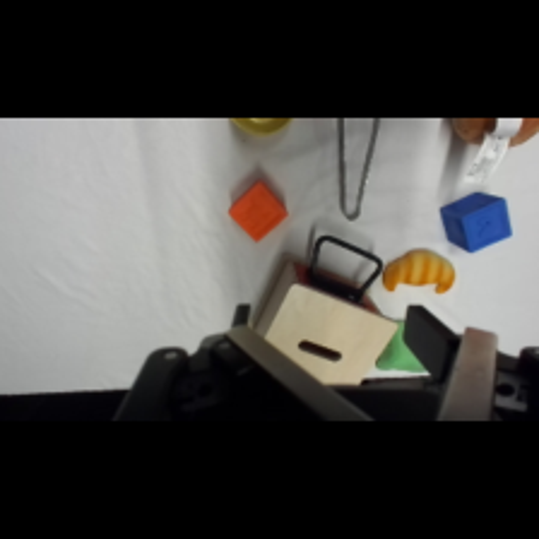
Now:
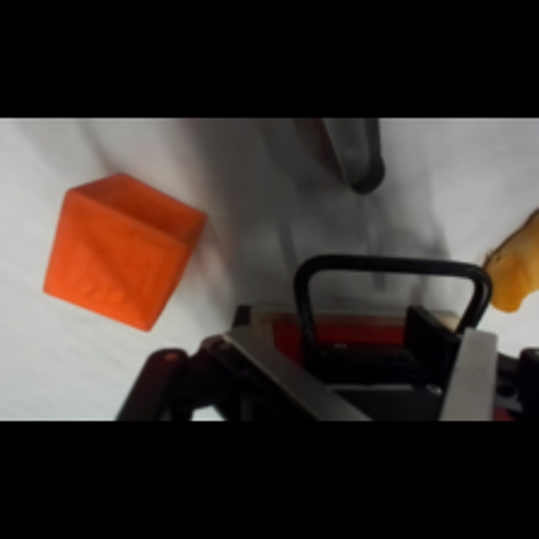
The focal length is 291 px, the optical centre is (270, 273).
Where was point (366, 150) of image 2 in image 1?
[355, 204]
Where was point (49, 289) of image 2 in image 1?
[230, 213]
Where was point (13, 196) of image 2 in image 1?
[210, 169]
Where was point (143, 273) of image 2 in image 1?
[266, 219]
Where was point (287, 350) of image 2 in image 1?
[300, 271]
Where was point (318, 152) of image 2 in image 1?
[338, 199]
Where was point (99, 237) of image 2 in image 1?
[259, 201]
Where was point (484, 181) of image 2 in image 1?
[394, 232]
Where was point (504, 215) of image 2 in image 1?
[397, 248]
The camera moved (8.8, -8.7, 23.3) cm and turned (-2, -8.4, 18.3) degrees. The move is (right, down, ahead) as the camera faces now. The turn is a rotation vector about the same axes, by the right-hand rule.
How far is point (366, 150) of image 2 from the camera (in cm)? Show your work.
Match in image 1: (355, 204)
Lens distortion: small
Corrected for the turn = (355, 204) rotated by (2, 8.4, -18.3) degrees = (374, 158)
Parallax in x = 374 - 366 = 8 px, too small to triangulate
Depth ≈ 16.6 cm
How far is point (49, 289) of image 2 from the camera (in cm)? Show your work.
Match in image 1: (230, 213)
Lens distortion: small
Corrected for the turn = (230, 213) rotated by (2, 8.4, -18.3) degrees = (254, 212)
Parallax in x = 254 - 49 = 205 px
Pixels from centre = 254 - 270 = -16 px
Depth = (focal length × move right - pixels from centre × move ahead) / parallax = (291 × 8.8 - (-16) × 23.3) / 205 = (2560.8 - (-372.8)) / 205 = 2933.6 / 205 = 14.3 cm
